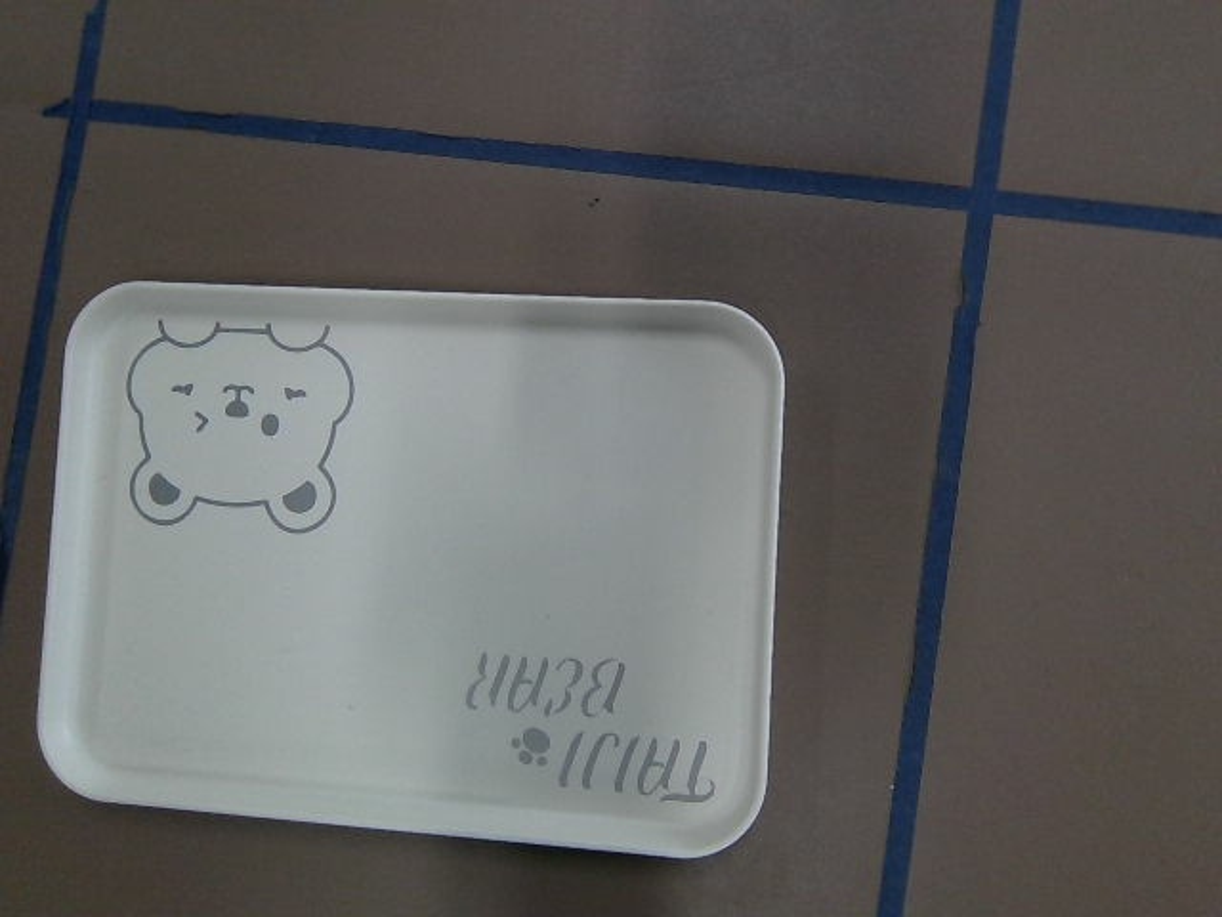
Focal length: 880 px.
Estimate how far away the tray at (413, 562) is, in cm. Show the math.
Physical span ≈ 31.2 cm
Edges: (51, 551), (772, 583)
Apparent span = √((772 - 51)² + (583 - 551)²) = 722 px
Distance = focal length · physical span / apparent span = 880 · 31.2 / 722 = 38.0 cm
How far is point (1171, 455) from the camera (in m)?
0.35
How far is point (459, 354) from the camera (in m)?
0.38
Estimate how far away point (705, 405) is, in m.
0.37
